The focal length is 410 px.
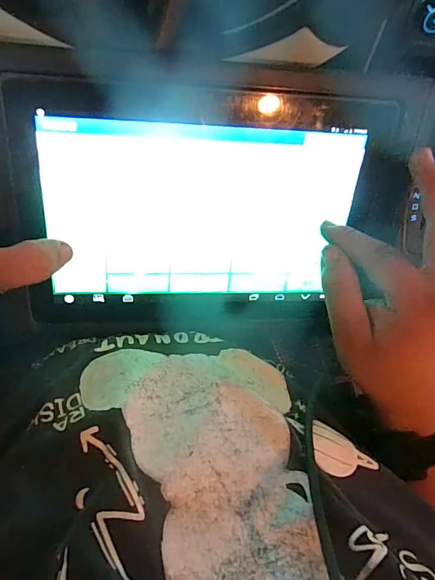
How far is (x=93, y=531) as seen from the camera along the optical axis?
0.180 metres

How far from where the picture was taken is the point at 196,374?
0.255 m

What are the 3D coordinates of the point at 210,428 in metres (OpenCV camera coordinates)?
(-0.004, 0.077, 0.230)

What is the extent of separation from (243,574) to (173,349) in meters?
0.130

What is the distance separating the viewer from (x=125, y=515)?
0.607 feet

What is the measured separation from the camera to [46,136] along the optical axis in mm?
244

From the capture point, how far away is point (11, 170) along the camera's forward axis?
0.818 feet

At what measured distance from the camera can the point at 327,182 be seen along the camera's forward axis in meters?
0.301

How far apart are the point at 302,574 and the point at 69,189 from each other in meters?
0.252

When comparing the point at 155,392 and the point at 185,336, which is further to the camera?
the point at 185,336

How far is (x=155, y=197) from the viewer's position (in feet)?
0.932

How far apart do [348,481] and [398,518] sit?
3.1 centimetres

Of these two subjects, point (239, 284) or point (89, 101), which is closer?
point (89, 101)

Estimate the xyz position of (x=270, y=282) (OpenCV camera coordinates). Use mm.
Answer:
(42, -6, 327)

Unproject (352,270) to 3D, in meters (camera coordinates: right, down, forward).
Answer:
(0.093, -0.014, 0.287)

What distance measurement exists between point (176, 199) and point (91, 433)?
164 millimetres

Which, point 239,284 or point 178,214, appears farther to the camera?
point 239,284

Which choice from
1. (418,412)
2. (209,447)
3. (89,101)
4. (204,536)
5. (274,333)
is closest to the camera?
(204,536)

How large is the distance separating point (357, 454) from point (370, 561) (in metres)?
0.075

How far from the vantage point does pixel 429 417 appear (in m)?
0.285

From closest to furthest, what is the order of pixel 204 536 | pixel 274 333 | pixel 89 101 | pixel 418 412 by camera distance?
pixel 204 536, pixel 89 101, pixel 418 412, pixel 274 333

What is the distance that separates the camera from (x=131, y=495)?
0.190 meters

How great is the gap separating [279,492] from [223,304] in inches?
5.60
